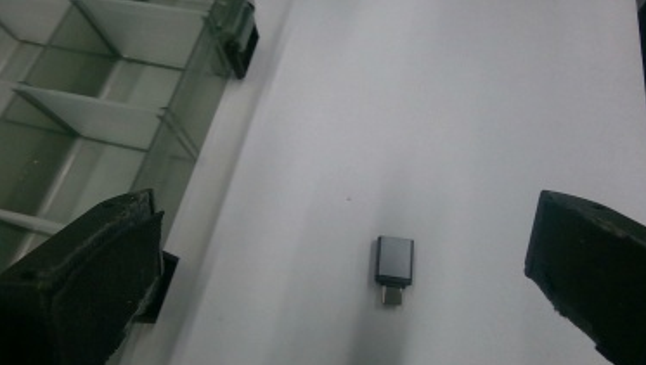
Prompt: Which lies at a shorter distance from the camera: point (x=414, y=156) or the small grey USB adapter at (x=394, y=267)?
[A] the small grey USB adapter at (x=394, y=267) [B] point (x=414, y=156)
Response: [A]

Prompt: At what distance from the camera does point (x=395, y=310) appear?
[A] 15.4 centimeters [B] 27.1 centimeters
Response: [A]

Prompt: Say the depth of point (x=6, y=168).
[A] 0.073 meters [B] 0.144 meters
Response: [B]

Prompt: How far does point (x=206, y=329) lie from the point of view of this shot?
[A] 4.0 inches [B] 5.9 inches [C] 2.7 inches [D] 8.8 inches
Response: [B]

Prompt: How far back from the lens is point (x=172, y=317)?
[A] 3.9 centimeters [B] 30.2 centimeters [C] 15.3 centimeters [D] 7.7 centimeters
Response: [C]

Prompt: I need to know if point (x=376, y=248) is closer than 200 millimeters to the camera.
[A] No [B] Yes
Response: [B]

